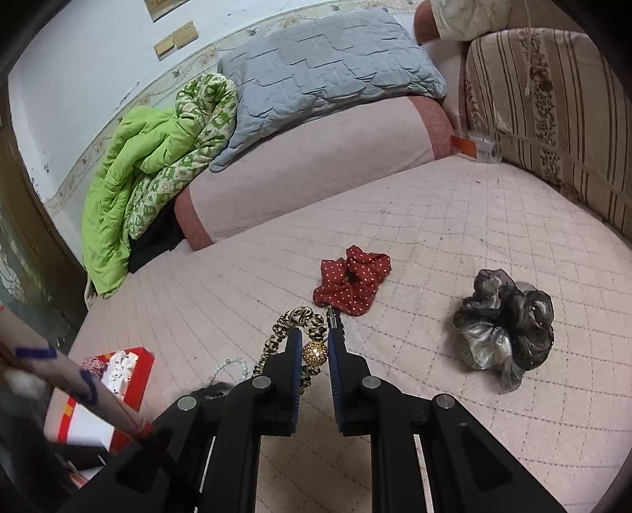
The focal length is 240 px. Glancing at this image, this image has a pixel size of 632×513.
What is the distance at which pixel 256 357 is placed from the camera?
26.8 centimetres

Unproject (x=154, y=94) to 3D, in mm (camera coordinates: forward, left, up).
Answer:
(563, 579, 657)

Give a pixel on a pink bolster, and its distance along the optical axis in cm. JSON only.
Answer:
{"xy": [308, 166], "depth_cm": 53.2}

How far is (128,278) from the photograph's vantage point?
0.638 m

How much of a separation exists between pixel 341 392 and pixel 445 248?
27.6 cm

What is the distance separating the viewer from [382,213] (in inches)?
15.81

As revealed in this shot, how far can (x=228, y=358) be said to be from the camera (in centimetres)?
27.6

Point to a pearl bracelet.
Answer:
(229, 367)

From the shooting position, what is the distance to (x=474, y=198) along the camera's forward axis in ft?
1.096

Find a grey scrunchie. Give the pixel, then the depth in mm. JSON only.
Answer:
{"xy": [506, 336], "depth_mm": 139}

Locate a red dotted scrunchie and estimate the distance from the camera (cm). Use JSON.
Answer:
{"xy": [352, 284], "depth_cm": 26.9}

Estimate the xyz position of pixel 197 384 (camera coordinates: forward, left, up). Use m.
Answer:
(0.261, 0.146, -0.143)

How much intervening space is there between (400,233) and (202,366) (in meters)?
0.336

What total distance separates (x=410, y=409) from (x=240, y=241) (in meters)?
0.521

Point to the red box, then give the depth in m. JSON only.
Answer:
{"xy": [134, 379], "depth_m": 0.264}

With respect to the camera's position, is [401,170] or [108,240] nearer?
[401,170]

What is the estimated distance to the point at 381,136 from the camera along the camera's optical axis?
1.628ft

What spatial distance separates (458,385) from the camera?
0.525 ft

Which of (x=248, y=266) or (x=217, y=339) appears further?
(x=248, y=266)

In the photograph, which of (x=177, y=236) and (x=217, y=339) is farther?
(x=177, y=236)

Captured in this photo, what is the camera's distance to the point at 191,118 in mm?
475

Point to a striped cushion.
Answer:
(553, 99)

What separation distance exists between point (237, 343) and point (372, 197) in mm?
365
